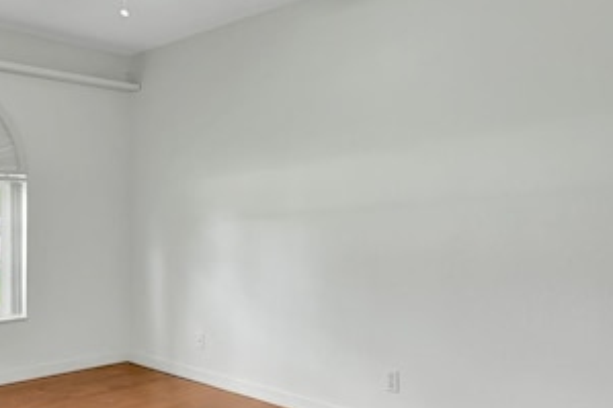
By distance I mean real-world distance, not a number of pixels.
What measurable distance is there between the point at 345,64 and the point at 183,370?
8.19ft

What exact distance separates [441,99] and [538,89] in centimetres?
47

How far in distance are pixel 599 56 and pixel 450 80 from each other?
0.67m

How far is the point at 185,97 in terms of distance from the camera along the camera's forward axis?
4.55 meters

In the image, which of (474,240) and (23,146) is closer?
(474,240)

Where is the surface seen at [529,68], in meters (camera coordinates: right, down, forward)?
(1.01, -0.63, 3.08)

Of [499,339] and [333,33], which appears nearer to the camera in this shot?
[499,339]

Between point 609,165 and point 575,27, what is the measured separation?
25.0 inches

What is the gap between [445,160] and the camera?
3.33m

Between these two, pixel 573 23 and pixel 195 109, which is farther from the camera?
pixel 195 109

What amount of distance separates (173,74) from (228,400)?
2.44 metres

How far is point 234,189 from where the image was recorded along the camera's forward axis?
4243 millimetres

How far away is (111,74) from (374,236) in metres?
2.61

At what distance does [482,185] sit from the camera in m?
3.21

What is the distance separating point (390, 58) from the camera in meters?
3.53

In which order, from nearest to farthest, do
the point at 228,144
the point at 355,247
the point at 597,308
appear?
the point at 597,308, the point at 355,247, the point at 228,144

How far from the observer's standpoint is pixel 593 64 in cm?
292

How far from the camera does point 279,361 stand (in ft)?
13.0

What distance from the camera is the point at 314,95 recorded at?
3.82m

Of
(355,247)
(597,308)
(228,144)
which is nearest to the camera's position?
(597,308)

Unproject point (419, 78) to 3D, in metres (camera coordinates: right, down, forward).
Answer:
(0.57, -0.66, 3.42)

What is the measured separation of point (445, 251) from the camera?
3310 millimetres

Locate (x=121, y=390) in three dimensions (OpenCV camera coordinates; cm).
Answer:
(-129, 129, 407)
